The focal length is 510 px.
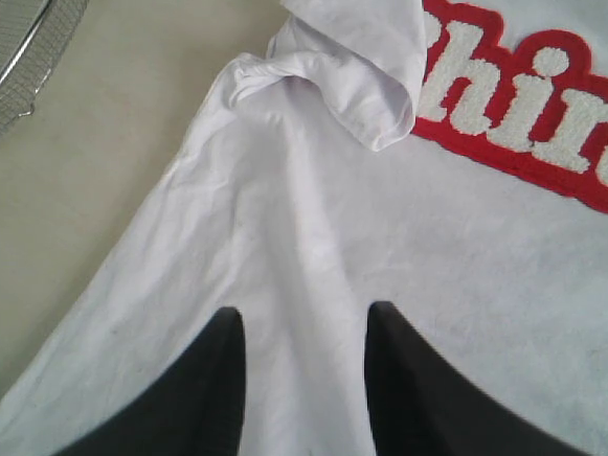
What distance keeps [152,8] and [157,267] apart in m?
0.23

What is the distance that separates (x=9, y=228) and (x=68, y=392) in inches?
5.88

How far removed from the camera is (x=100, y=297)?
1.114 ft

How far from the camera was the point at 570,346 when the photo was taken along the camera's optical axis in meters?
0.25

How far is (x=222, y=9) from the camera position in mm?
391

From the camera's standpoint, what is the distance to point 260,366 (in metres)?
0.29

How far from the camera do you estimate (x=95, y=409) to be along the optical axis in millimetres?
321

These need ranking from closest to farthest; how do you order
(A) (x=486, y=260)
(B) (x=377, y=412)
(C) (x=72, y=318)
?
1. (B) (x=377, y=412)
2. (A) (x=486, y=260)
3. (C) (x=72, y=318)

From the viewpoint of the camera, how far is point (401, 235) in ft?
0.95

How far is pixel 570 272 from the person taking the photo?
0.835ft

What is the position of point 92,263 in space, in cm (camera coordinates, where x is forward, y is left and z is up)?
(36.3, 14.8, -2.4)

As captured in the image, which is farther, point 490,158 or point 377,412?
point 490,158

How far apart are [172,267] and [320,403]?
4.98 inches

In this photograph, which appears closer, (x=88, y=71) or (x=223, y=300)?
(x=223, y=300)

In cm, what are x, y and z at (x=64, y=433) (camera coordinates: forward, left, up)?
(32.3, 14.6, -12.5)

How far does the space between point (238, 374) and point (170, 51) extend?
349 millimetres

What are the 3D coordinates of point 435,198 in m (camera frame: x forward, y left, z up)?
(0.287, -0.073, 0.017)

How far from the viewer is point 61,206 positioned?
390mm

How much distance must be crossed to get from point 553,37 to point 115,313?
1.013 feet

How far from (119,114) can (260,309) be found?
20.3 cm

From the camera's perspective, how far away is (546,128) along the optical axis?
0.28 m

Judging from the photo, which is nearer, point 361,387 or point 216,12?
point 361,387

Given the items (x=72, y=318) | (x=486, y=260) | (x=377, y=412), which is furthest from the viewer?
(x=72, y=318)
